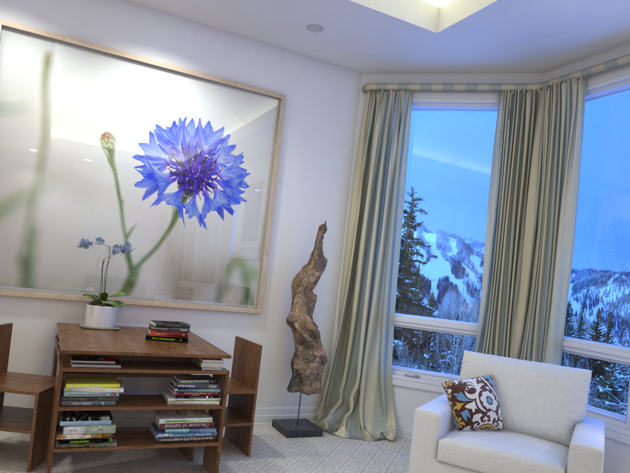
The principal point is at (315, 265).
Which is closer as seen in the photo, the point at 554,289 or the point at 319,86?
the point at 554,289

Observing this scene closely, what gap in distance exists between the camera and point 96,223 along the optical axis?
10.3ft

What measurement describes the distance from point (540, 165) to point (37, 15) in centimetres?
307

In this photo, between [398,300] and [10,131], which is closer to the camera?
[10,131]

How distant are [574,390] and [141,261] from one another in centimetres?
247

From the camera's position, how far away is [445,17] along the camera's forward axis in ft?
10.2

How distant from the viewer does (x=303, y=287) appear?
11.5 ft

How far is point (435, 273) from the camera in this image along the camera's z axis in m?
3.77

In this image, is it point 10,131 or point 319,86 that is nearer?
point 10,131

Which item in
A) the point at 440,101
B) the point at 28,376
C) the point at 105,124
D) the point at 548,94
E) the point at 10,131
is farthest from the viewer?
the point at 440,101

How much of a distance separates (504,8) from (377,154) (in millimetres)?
1239

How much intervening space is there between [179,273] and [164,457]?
1.10 meters

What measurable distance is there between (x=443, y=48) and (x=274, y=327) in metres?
2.08

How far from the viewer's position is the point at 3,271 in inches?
116

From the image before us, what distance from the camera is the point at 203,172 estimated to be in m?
3.42

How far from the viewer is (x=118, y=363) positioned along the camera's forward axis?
7.93 feet

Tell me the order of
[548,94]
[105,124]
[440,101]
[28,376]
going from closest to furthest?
[28,376] < [105,124] < [548,94] < [440,101]

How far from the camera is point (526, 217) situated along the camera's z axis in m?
3.46

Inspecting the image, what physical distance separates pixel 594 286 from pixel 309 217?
1820mm

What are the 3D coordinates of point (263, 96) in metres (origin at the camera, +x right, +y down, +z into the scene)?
(-0.34, -1.11, 3.58)

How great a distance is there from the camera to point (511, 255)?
11.6 ft

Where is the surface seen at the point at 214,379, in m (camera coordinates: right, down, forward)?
(-0.49, 0.55, 2.64)

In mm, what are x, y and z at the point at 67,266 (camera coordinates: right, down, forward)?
(-1405, 3, 3091)
